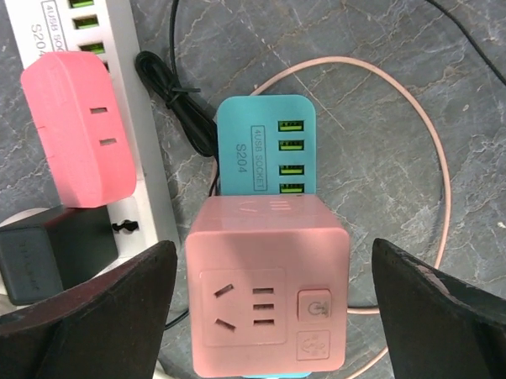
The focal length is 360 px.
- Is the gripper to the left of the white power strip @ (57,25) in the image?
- No.
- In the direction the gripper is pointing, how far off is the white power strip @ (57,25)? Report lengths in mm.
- About 96 mm, forward only.
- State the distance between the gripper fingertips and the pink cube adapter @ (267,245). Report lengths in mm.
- Looks like 23 mm.
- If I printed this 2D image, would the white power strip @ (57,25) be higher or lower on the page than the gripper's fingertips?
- The white power strip @ (57,25) is higher in the 2D image.
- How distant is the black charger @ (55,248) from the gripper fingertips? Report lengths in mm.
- Estimated at 90 mm.
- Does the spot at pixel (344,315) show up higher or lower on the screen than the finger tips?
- In the photo, the spot at pixel (344,315) appears lower than the finger tips.
